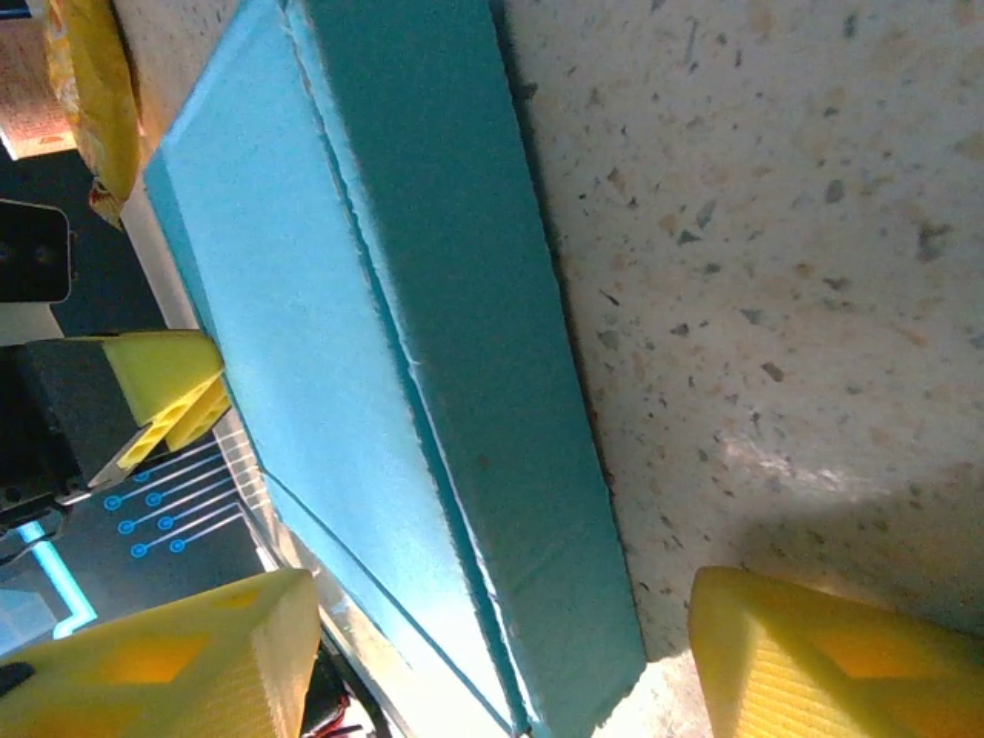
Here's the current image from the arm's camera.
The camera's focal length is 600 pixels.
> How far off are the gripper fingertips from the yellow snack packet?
~0.308 m
